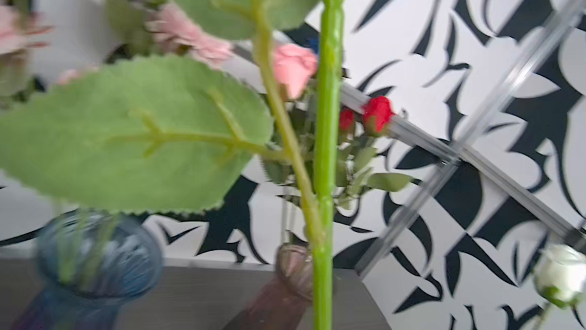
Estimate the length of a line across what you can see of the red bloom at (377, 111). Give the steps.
Actual size ≈ 5.7 cm
Edges: (366, 129), (387, 98)
Apparent size = √((387 − 366)² + (129 − 98)²) = 37 px
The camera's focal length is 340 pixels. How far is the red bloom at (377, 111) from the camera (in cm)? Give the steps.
Depth = focal length × actual size ÷ apparent size = 340 × 5.7 ÷ 37 = 52.4 cm
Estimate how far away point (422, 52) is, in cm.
68.5
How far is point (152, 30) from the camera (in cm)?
32.3
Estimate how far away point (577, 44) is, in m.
0.799
